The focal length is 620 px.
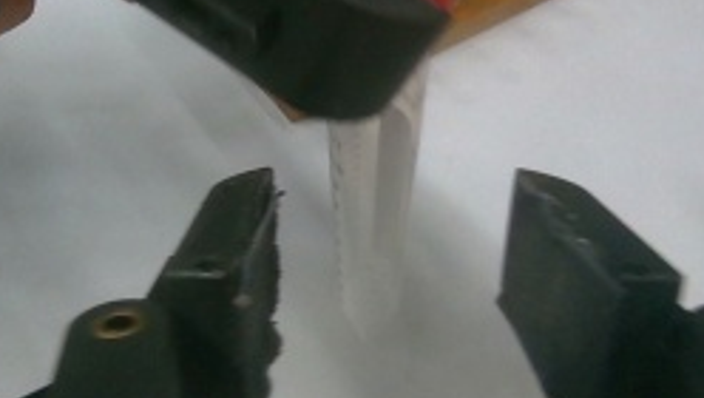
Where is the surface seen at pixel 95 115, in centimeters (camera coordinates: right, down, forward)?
(-12.5, -4.1, 29.4)

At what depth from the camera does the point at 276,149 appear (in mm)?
282

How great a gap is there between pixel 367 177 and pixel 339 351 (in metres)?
0.13

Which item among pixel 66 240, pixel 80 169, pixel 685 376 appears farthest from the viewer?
pixel 80 169

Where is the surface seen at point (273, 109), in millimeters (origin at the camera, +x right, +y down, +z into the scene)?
(-38, -43, 297)

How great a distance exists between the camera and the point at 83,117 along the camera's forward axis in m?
0.29

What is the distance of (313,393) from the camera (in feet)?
0.70

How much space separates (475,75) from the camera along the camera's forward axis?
1.027 feet

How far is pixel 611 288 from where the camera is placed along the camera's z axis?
0.07 m

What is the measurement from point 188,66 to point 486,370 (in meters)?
0.21

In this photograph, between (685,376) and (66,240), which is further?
(66,240)

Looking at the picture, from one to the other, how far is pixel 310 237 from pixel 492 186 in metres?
0.08

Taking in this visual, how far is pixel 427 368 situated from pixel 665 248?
0.369 feet

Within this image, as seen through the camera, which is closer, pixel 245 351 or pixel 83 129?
pixel 245 351

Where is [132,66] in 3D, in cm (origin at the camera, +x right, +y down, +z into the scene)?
(-11.4, -6.9, 31.4)

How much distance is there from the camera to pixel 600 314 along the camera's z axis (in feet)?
0.25

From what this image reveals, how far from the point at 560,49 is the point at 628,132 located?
62 mm

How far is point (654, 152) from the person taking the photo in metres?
0.28

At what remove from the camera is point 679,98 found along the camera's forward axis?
1.002ft

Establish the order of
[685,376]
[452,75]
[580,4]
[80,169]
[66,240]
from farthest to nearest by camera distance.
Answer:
[580,4] → [452,75] → [80,169] → [66,240] → [685,376]

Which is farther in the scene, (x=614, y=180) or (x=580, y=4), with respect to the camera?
(x=580, y=4)

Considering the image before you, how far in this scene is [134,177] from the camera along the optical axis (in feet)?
0.89
